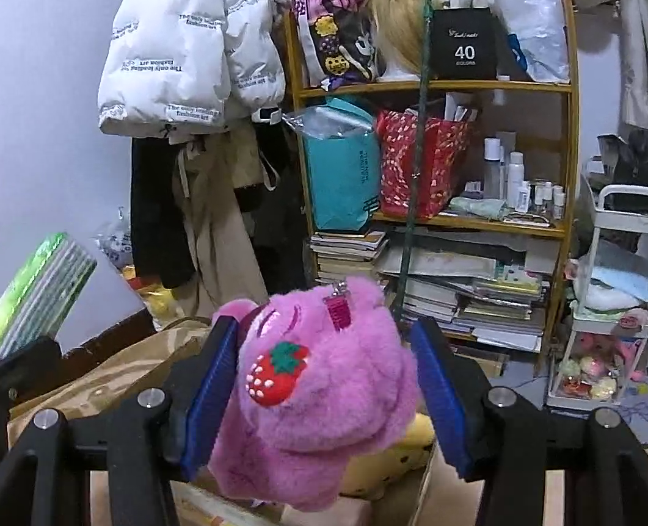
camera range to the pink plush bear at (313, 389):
93 millimeters
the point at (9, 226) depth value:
830 millimeters
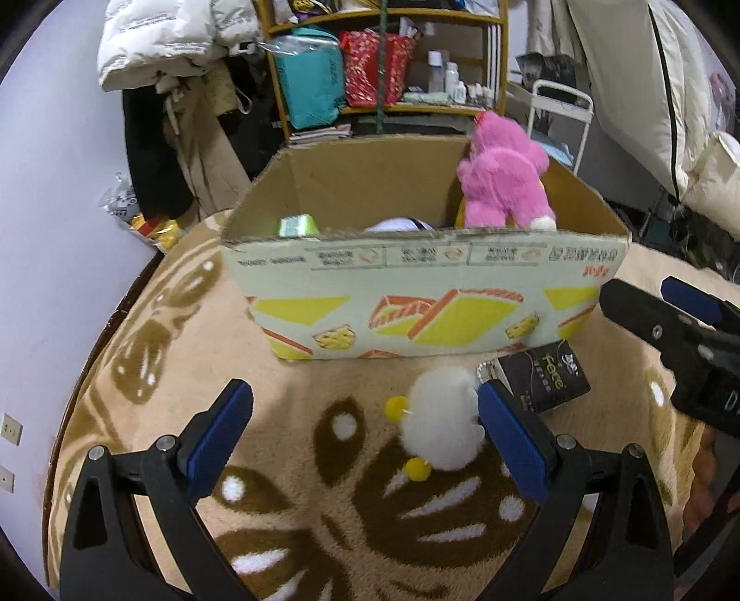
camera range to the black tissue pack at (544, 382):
155 millimeters
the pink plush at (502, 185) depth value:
154 millimeters
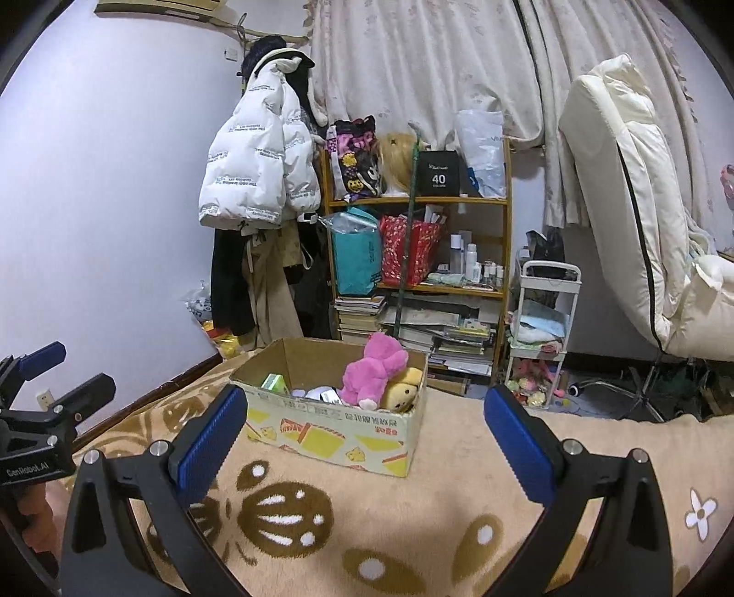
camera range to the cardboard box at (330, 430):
305 millimeters
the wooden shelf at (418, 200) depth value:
922 millimeters
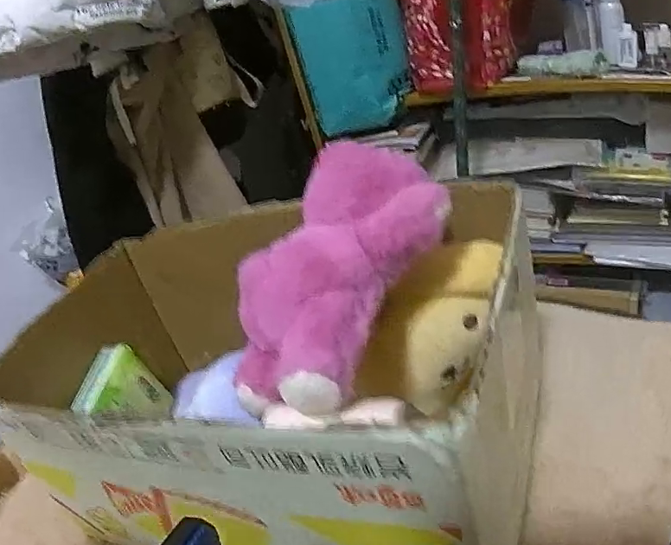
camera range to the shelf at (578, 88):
735 millimeters
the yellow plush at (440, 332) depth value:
214 millimeters
